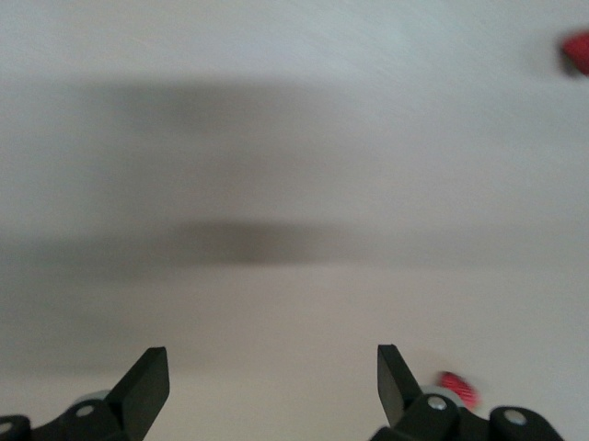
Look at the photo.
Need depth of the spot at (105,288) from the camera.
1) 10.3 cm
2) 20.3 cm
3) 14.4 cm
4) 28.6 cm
4) 28.6 cm
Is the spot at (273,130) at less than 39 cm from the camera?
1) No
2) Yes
2) Yes
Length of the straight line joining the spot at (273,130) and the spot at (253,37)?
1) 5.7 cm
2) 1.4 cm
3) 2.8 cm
1) 5.7 cm
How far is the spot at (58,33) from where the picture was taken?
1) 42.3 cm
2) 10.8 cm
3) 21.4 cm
3) 21.4 cm
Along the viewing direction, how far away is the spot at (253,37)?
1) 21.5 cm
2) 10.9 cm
1) 21.5 cm
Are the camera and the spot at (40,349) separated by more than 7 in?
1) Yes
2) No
1) Yes
